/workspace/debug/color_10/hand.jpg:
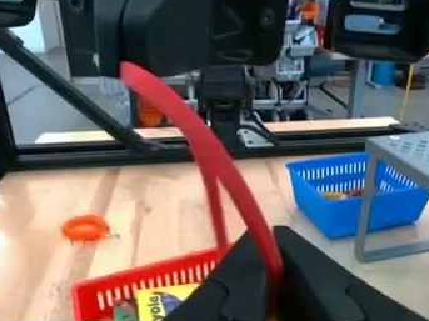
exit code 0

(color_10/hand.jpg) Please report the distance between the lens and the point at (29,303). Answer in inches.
Its depth is about 15.0 inches.
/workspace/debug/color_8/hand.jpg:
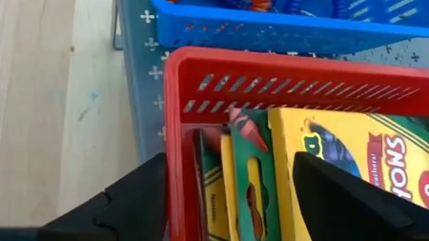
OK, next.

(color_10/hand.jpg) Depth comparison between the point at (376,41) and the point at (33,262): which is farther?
Farther: the point at (33,262)
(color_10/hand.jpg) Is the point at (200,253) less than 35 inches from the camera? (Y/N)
Y
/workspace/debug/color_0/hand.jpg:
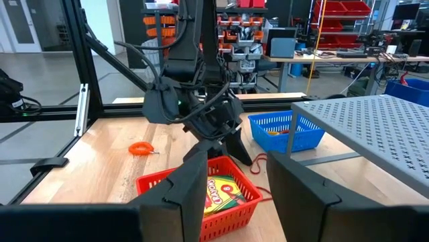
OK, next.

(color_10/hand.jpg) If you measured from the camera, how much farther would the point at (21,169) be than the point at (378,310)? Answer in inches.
It's 23.7 inches deeper.
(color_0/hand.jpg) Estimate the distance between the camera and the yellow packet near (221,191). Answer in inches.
Roughly 12.3 inches.
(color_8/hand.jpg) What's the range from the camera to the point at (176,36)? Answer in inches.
The point at (176,36) sits about 5.8 inches away.
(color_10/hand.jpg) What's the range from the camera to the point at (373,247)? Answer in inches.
Looks like 17.5 inches.
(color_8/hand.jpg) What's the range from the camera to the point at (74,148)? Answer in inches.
10.4 inches, roughly.
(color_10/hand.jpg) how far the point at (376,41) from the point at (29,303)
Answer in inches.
~14.8 inches
